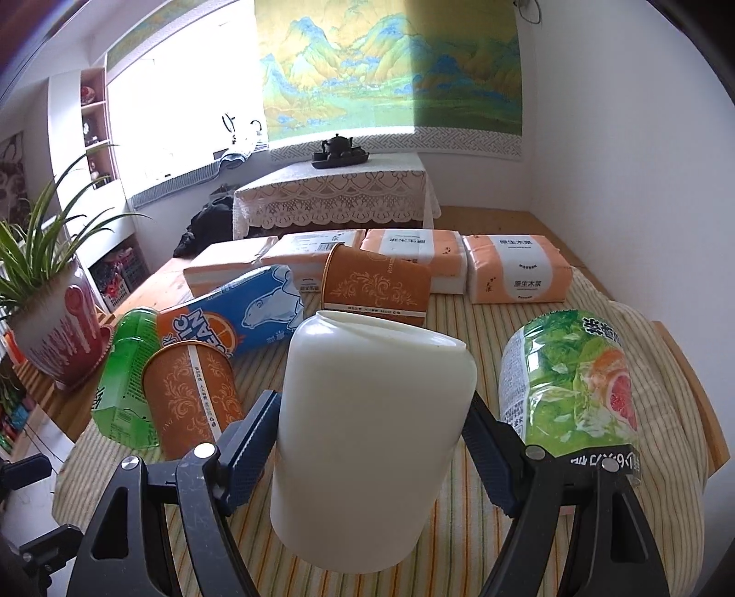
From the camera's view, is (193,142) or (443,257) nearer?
(443,257)

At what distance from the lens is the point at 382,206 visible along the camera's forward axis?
0.917m

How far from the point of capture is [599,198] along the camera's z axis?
2.555ft

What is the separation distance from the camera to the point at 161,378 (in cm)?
13.6

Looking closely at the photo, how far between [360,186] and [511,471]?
37.53 inches

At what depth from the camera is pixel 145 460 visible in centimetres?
15.1

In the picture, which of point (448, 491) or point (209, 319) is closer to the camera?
point (448, 491)

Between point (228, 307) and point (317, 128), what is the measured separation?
61.61 inches

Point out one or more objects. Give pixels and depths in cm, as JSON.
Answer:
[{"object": "green fruit-print bottle", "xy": [570, 391], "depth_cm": 9.8}, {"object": "orange paper cup", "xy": [189, 400], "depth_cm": 13.0}, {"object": "white cup", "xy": [372, 441], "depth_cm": 7.7}]

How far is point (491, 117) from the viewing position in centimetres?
117.1

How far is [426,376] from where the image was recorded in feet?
0.251

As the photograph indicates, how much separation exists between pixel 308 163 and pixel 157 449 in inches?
55.17

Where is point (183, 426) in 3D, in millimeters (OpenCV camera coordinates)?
(-98, 58, 119)

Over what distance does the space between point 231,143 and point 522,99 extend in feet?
7.445

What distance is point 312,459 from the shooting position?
0.263ft

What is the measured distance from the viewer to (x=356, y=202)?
91.9 cm

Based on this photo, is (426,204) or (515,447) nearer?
(515,447)

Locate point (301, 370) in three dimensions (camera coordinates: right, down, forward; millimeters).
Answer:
(-21, 16, 85)
